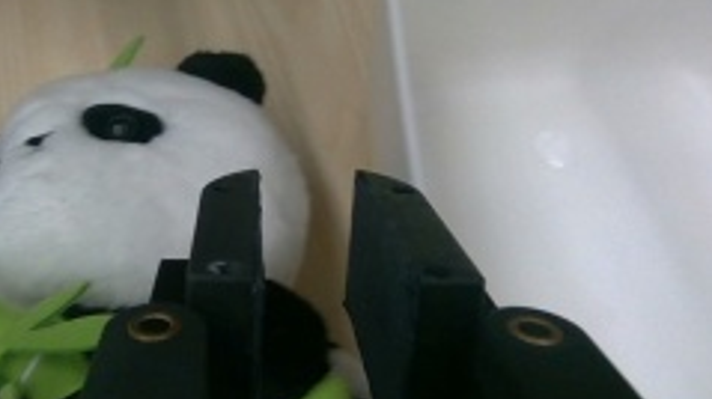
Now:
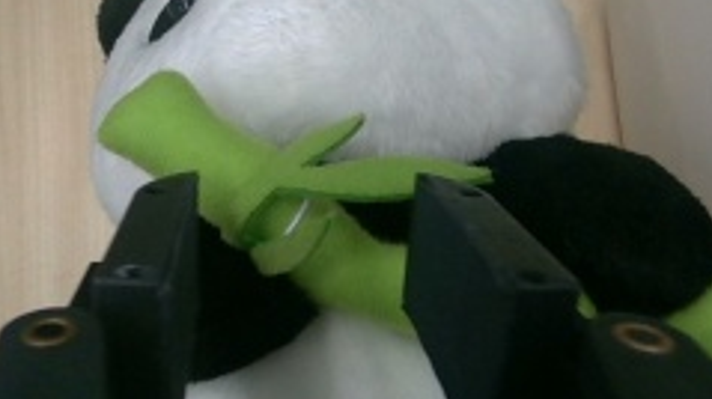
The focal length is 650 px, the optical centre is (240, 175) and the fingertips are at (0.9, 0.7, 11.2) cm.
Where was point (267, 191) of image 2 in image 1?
[1, 352]
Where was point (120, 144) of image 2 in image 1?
out of view
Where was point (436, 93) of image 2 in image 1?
[154, 251]
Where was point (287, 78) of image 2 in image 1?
[41, 253]
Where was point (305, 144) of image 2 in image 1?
[38, 311]
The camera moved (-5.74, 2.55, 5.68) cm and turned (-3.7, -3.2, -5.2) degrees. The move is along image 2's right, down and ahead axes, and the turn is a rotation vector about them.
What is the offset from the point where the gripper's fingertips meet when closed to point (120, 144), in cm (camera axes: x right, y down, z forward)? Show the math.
Same point in image 1: out of view, so can't triangulate
Estimated depth ≈ 10.5 cm
Right of the camera = (x - centre x) × depth / focal length = (120 - 240) × 10.5 / 650 = -1.9 cm
Down from the camera = (y - centre y) × depth / focal length = (144 - 175) × 10.5 / 650 = -0.5 cm
Offset = (right, down, depth) - fingertips = (-1.9, -0.5, 10.5) - (0.9, 0.7, 11.2) = (-2.8, -1.2, -0.7) cm
Between the fingers? maybe
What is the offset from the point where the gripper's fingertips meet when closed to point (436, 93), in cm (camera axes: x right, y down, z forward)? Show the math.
Same point in image 1: (154, 251)
Lens distortion: small
With the camera's turn undone = (154, 251) rotated by (3.7, 3.2, 5.2) degrees = (186, 202)
Parallax in x = 186 - 436 = -250 px
Pixels from centre = 186 - 240 = -54 px
Depth = (focal length × move right - pixels from centre × move ahead) / parallax = (650 × (-5.74) - (-54) × 5.68) / (-250) = (-3731 - (-306.72)) / (-250) = -3424.28 / (-250) = 13.7 cm
Right of the camera = (x - centre x) × depth / focal length = (436 - 240) × 13.7 / 650 = 4.1 cm
Down from the camera = (y - centre y) × depth / focal length = (93 - 175) × 13.7 / 650 = -1.7 cm
Offset = (right, down, depth) - fingertips = (4.1, -1.7, 13.7) - (0.9, 0.7, 11.2) = (3.2, -2.4, 2.5) cm
Between the fingers? no
